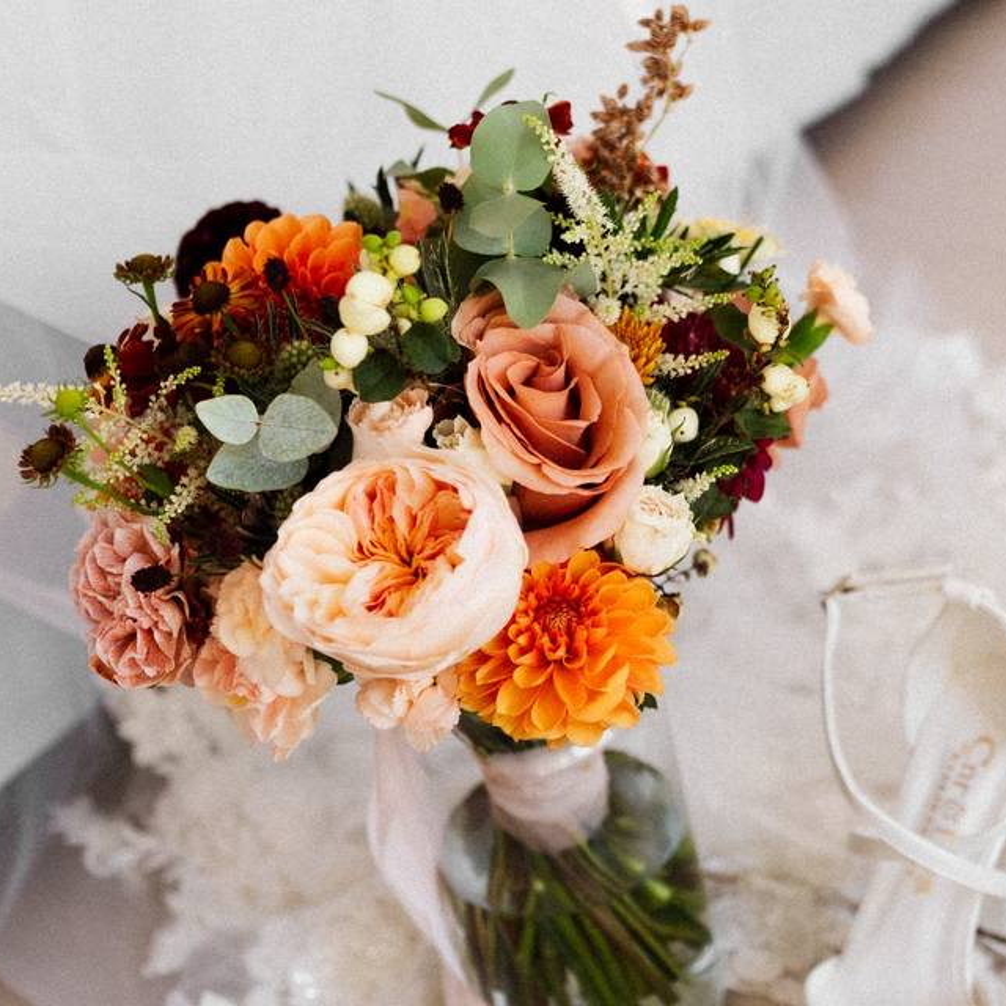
(1) How broad is the blush rose bloom @ column 557, row 418? Tell me briefly.
Solution: Best guess: 57 mm.
(2) Judging from the image, how far is the green leaf @ column 252, row 469 from the blush rose bloom @ column 557, row 418? Tell me briefly.
Solution: About 105 mm apart.
(3) Estimate depth: the green leaf @ column 252, row 469. Answer in a sentence.
Solution: It's roughly 666 mm from the lens.
(4) The blush rose bloom @ column 557, row 418, length end to end? Answer in a sentence.
Solution: That's around 92 mm.
